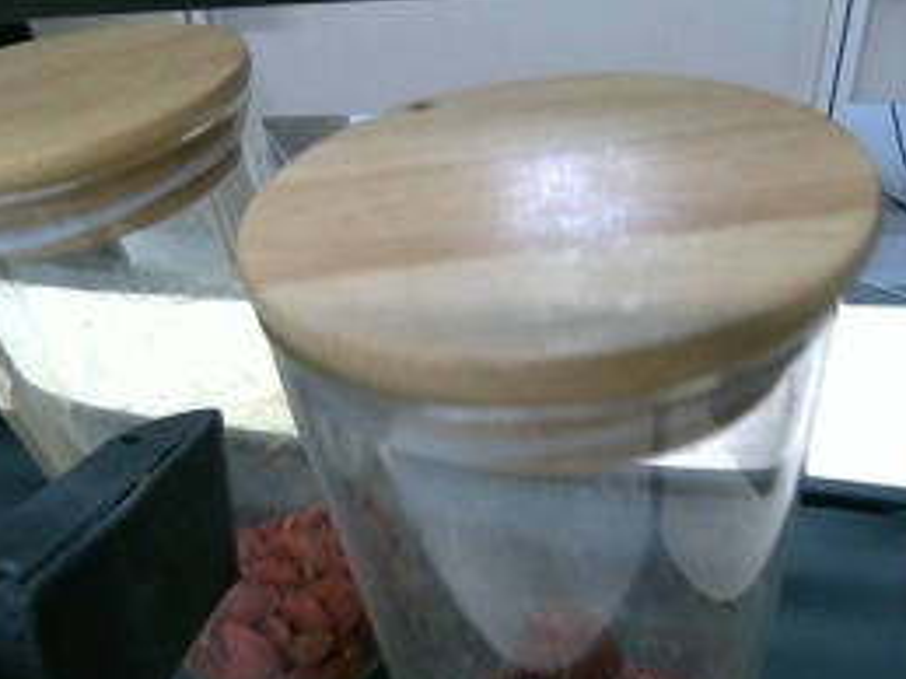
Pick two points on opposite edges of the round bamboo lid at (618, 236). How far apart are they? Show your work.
Real span ~ 6.0 cm
Edges: (243, 260), (875, 221)
Apparent span = sqrt((875 - 243)**2 + (260 - 221)**2) = 633 px
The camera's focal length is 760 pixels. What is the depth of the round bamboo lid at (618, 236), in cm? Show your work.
Distance = focal length * real span / apparent span = 760 * 6.0 / 633 = 7.2 cm
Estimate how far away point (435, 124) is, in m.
0.10
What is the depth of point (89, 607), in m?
0.06
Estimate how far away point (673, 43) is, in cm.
135.8
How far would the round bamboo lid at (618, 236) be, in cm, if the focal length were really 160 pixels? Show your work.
Distance = focal length * real span / apparent span = 160 * 6.0 / 633 = 1.5 cm
